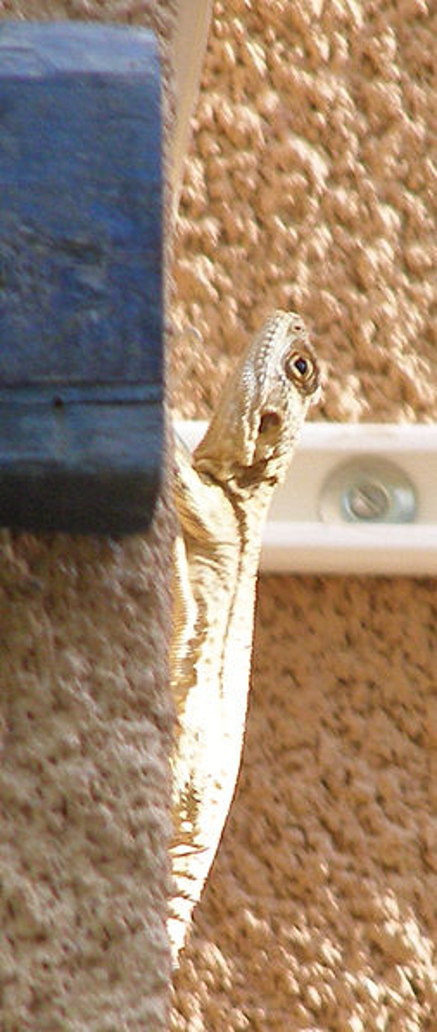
[INFO] the point at (375, 523) to the metal screw located at (368, 494) straight line (centimetres): 1
[INFO] depth reading for the metal screw located at (368, 494) (centimetres): 59
[INFO] spatial distance the point at (221, 511) to the point at (56, 584) (centimetres): 15
